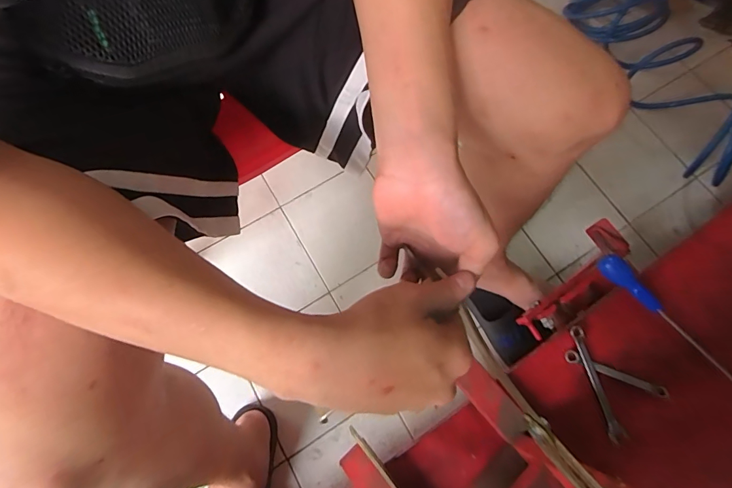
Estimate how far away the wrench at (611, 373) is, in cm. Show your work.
Edge pixels: (564, 355), (666, 397)
True size across the line of sight: about 15.1 cm
Size in the image = sqrt((666 - 564)^2 + (397 - 355)^2) = 110 px
Focal length: about 400 px
Depth = focal length * true size / size in the image = 400 * 15.1 / 110 = 54.9 cm
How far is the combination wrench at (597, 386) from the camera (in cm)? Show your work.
Edge pixels: (574, 327), (619, 442)
True size across the line of sight: about 16.9 cm
Size in the image = sqrt((619 - 574)^2 + (442 - 327)^2) = 123 px
Depth = focal length * true size / size in the image = 400 * 16.9 / 123 = 55.0 cm
